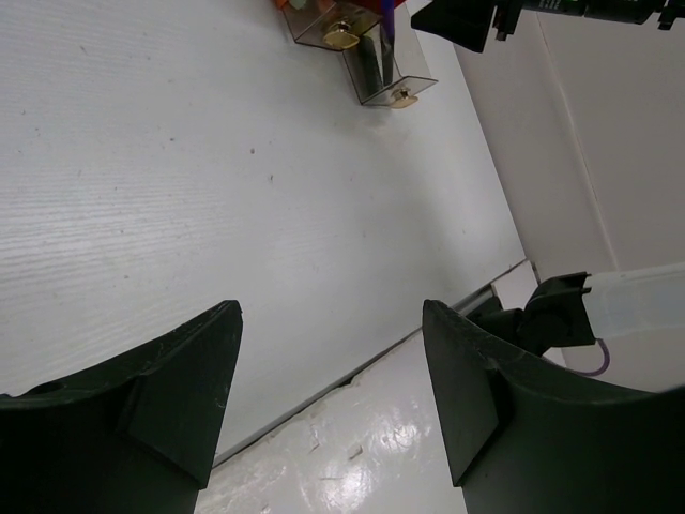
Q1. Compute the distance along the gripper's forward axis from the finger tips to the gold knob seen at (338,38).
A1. The along-axis distance from the fingertips to the gold knob seen at (338,38) works out to 14.4 in.

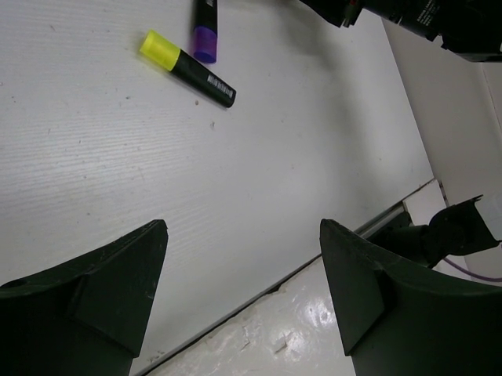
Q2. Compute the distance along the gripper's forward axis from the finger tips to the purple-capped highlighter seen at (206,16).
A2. The along-axis distance from the fingertips to the purple-capped highlighter seen at (206,16) works out to 10.7 in.

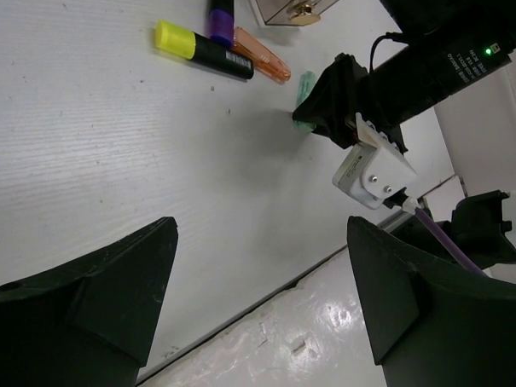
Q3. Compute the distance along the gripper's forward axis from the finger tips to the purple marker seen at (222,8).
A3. The along-axis distance from the fingertips to the purple marker seen at (222,8) works out to 10.7 in.

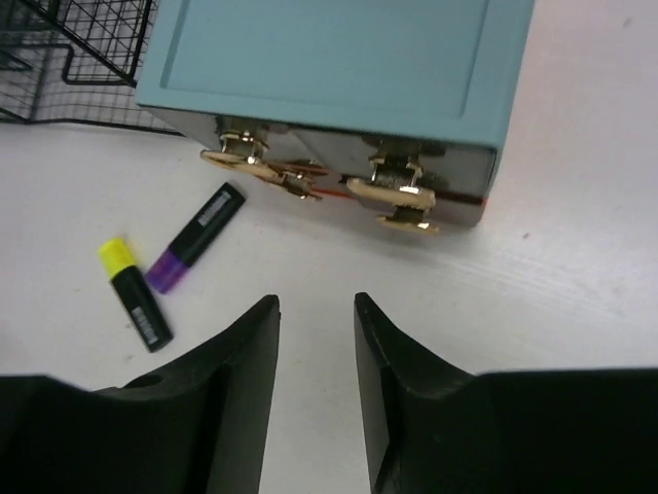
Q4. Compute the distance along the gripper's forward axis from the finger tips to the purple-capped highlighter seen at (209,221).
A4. The along-axis distance from the fingertips to the purple-capped highlighter seen at (209,221) works out to 5.7 in.

